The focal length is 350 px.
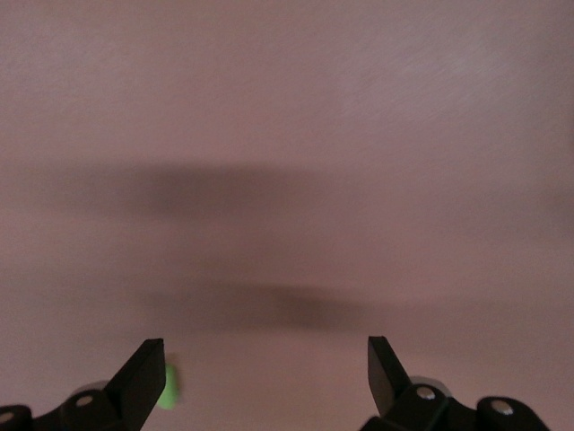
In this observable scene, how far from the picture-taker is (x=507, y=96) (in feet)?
0.614

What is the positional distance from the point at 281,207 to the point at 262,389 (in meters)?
0.131

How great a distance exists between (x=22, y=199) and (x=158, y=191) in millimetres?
90

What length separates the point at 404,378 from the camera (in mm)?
114

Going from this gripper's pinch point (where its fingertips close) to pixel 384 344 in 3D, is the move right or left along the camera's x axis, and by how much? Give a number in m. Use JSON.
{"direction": "right", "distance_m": 0.048}

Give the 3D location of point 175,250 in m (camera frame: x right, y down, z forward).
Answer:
(-0.073, 0.022, 0.221)

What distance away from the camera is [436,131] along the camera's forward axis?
0.193 meters

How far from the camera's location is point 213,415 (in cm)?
24.9

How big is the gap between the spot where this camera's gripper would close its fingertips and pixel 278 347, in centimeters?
7.5

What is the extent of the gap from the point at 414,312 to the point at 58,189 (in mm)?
238

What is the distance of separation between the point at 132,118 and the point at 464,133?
190 mm

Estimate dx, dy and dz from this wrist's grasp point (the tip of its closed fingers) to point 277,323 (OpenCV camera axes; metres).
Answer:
(0.003, 0.011, 0.065)

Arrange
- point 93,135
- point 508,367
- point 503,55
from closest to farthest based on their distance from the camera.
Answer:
1. point 503,55
2. point 93,135
3. point 508,367

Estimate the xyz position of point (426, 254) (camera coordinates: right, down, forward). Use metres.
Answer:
(0.084, 0.023, 0.211)

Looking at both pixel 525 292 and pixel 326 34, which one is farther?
pixel 525 292

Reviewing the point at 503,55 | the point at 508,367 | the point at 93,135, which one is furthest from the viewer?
the point at 508,367

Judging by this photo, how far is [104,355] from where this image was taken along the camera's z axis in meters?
0.244

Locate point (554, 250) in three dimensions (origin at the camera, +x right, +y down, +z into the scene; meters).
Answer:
(0.159, 0.020, 0.206)

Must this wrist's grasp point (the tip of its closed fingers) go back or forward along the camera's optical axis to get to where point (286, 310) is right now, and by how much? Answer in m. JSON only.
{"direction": "forward", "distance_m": 0.062}

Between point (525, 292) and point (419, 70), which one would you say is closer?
point (419, 70)

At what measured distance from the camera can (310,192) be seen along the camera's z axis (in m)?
0.206

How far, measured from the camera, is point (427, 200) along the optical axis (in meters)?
0.203

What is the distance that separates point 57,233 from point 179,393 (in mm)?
139

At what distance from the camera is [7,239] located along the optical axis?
226mm

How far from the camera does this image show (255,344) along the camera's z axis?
9.21 inches

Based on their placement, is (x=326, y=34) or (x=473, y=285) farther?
(x=473, y=285)

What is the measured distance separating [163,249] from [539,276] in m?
0.234
